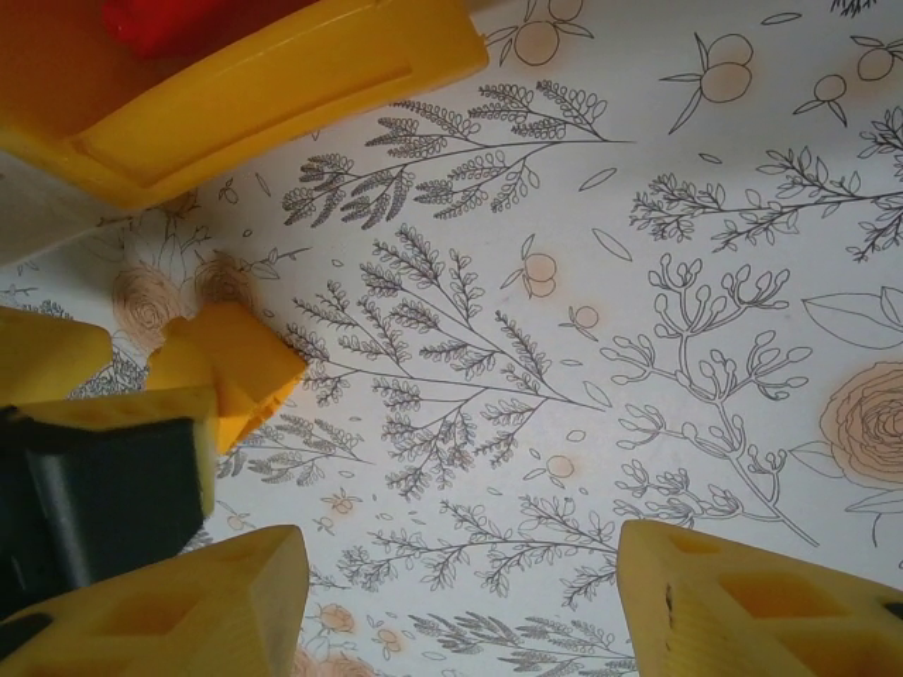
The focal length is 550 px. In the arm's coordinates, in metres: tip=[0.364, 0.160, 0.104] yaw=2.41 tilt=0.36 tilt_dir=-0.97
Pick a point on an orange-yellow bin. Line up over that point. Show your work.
Orange-yellow bin: at (282, 85)
Spot straight below the gripper: (557, 355)
Error right in the picture ≈ -0.060 m
Error up in the picture ≈ 0.077 m
Picture right, in the arm's axes = (cos(yaw), sin(yaw)) = (cos(2.41), sin(2.41)) = (-0.744, 0.668)
Picture up, in the arm's axes = (-sin(yaw), cos(yaw)) = (-0.668, -0.744)
Move = error right * picture right + error up * picture up = -0.060 * (-0.744, 0.668) + 0.077 * (-0.668, -0.744) = (-0.007, -0.097) m
Goal = tip + move = (0.364, 0.160) + (-0.007, -0.097) = (0.357, 0.063) m
Length of the move = sqrt((-0.007)^2 + (-0.097)^2) = 0.097 m
Lined up already (within 0.02 m)? 0.097 >= 0.02, so no
